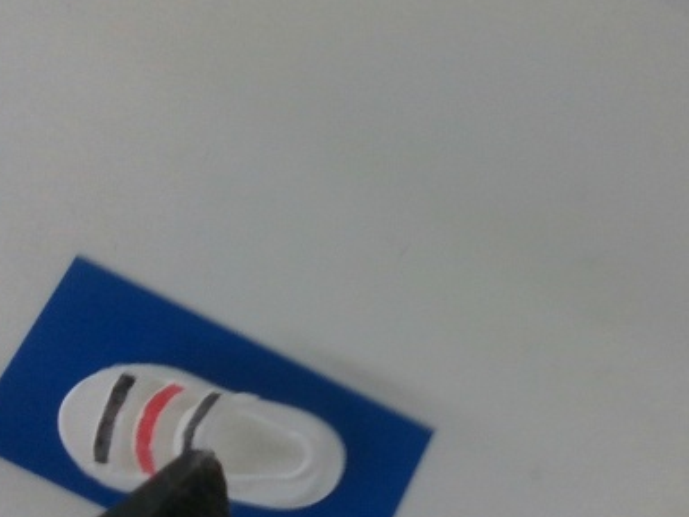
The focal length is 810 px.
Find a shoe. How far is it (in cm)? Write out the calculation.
Location: (190, 433)
Opposite edges: (60, 418), (344, 452)
Apparent span = sqrt((344 - 60)^2 + (452 - 418)^2) = 286 px
True span ≈ 13.6 cm
Distance from the camera = focal length * true span / apparent span = 810 * 13.6 / 286 = 38.5 cm
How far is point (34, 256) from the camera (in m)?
0.406
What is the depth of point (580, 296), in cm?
45.5
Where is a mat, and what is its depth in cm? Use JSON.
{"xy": [378, 464], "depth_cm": 41.5}
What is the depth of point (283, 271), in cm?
42.7
